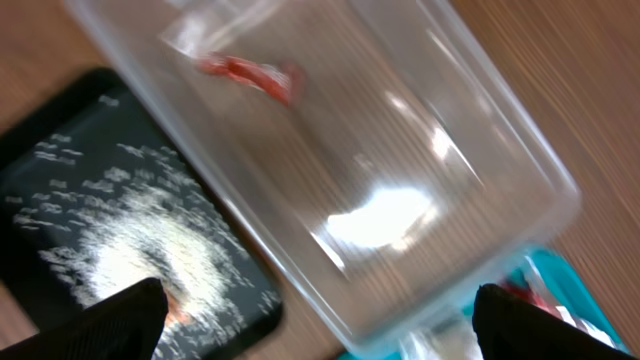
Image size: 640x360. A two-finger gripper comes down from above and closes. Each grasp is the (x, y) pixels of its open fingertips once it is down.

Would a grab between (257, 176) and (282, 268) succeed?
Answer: No

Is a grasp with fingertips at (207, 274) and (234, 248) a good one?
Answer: No

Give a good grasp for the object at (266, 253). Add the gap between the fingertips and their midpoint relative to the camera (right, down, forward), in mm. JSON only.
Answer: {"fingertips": [[232, 184], [264, 274]], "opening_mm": 85, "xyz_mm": [-65, 44, 290]}

